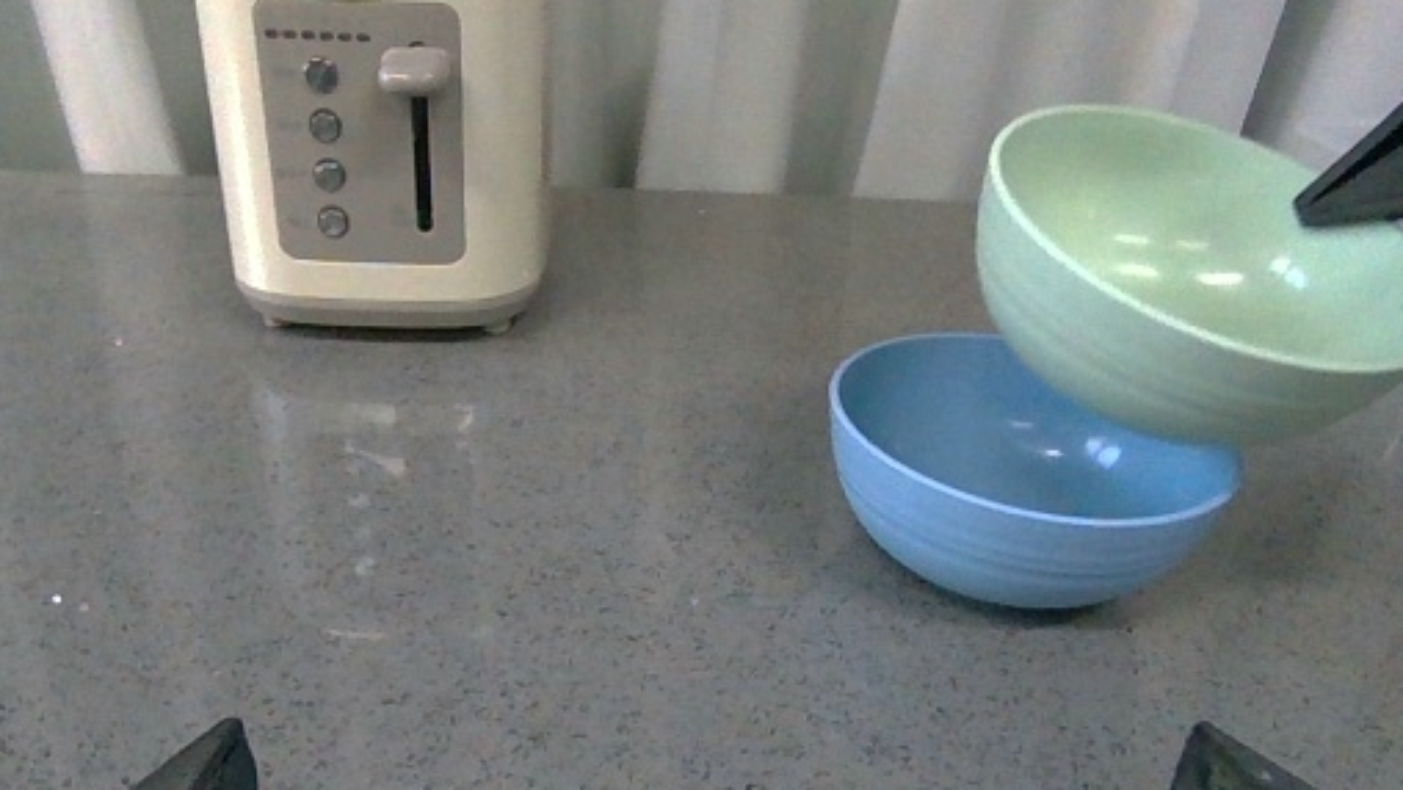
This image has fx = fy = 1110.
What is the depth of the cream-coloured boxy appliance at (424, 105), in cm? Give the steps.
Physical size ≈ 14.6 cm
Edge pixels: (212, 104), (546, 107)
Size in pixels = √((546 − 212)² + (107 − 104)²) = 334 px
Distance = focal length × physical size ÷ size in pixels = 1110 × 14.6 ÷ 334 = 48.5 cm
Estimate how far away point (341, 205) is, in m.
0.492
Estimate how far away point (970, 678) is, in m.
0.340
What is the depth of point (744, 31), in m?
0.719
